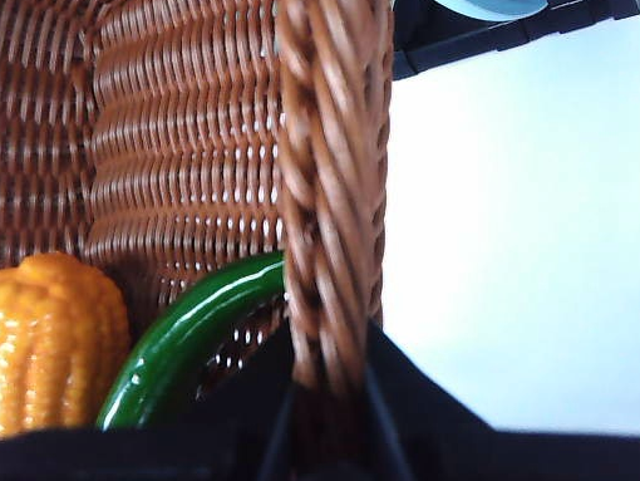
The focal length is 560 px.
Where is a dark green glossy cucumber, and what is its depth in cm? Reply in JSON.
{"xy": [186, 338], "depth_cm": 14.9}
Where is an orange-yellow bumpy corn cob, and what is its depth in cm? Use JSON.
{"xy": [42, 344], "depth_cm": 17.5}
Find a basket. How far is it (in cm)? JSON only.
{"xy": [330, 124], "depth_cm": 9.6}
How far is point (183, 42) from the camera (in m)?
0.203
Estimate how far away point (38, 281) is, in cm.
18.4
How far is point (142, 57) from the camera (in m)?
0.217
